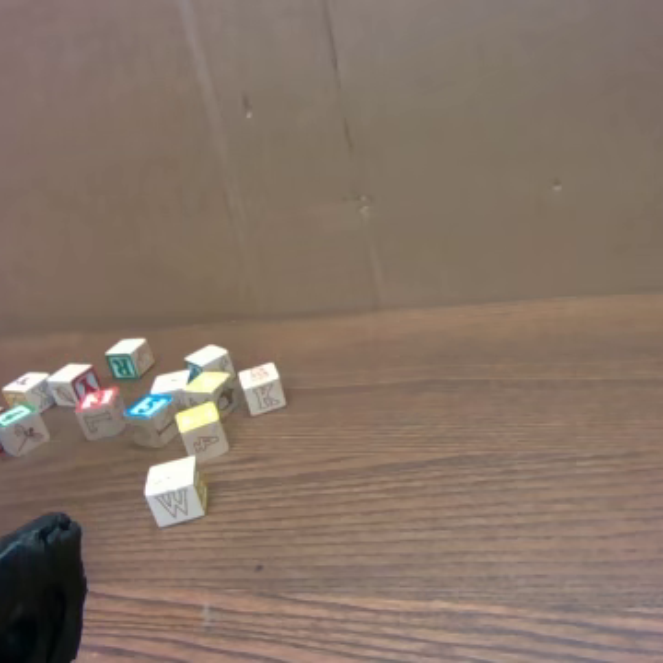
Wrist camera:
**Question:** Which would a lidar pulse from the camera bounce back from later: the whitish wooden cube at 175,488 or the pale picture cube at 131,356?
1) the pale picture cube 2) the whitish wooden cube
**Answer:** 1

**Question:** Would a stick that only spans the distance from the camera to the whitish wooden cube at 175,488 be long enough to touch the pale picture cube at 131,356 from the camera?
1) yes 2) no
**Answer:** 2

